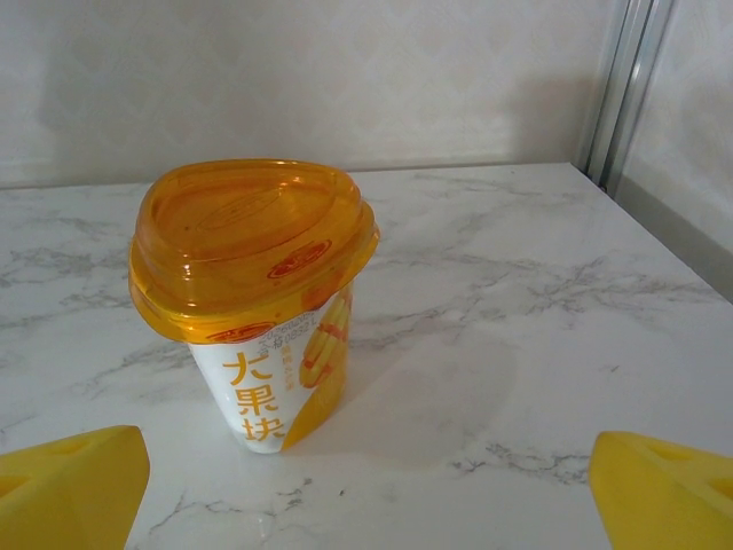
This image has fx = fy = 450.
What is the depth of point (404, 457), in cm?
20.6
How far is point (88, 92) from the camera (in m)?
0.424
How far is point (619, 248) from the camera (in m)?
0.348
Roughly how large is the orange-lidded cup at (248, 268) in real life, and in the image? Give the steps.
Real size: about 10.5 cm
Opposite edges: (217, 403), (274, 160)
Size in the image = sqrt((274 - 217)^2 + (403 - 160)^2) = 250 px
